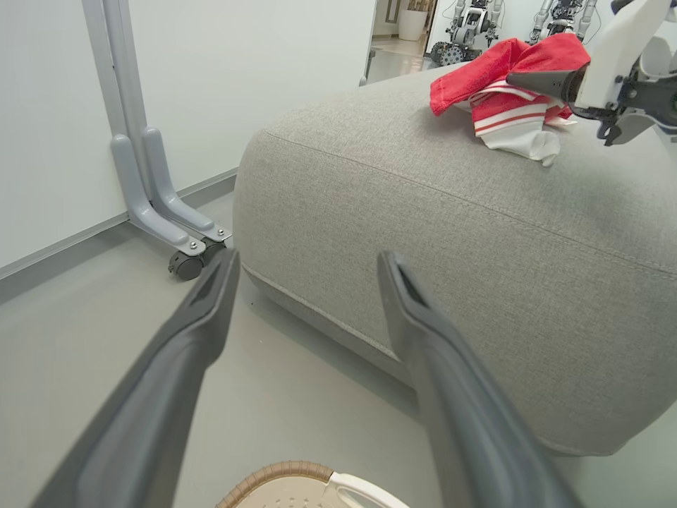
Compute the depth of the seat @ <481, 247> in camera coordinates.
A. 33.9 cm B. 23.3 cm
A
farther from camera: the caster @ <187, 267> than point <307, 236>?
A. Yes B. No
A
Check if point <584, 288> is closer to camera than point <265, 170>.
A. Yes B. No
A
